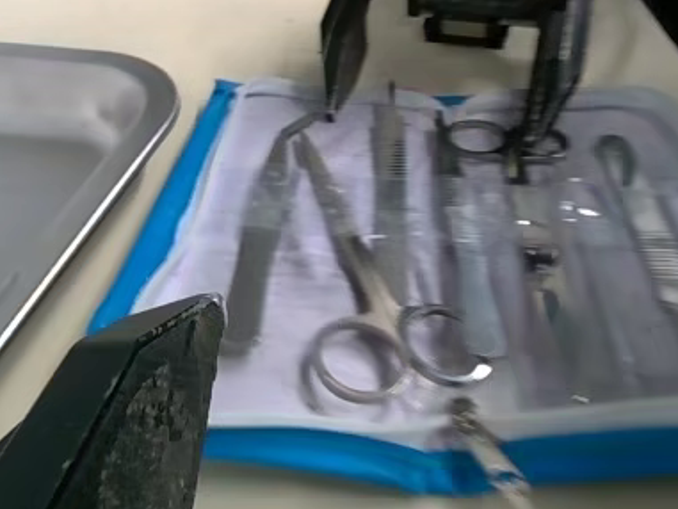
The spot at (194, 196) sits 24.0cm from the camera.
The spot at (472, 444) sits 16.3cm from the camera.
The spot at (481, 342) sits 19.0cm from the camera.
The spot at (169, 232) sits 22.7cm from the camera.
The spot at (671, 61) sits 29.0cm from the camera.
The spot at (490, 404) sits 17.4cm from the camera.
